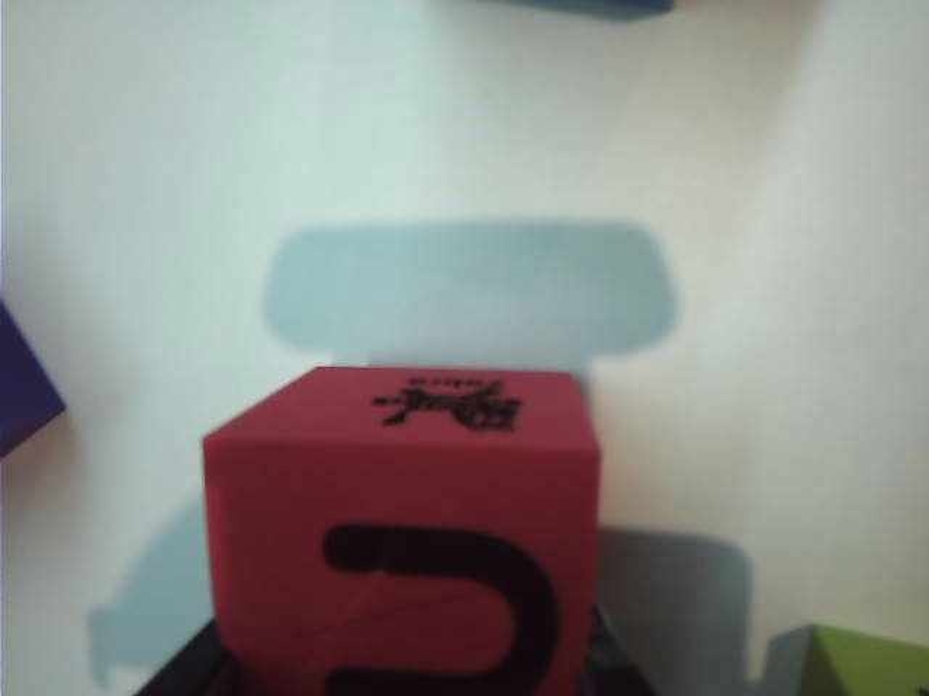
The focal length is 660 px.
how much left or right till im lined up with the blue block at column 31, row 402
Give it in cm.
Approximately 9.5 centimeters to the left.
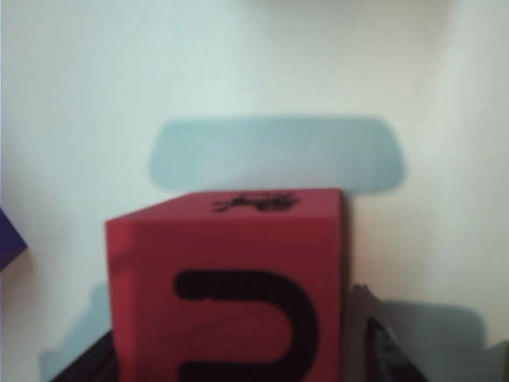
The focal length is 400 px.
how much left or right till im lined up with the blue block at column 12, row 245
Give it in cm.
Approximately 9.6 centimeters to the left.
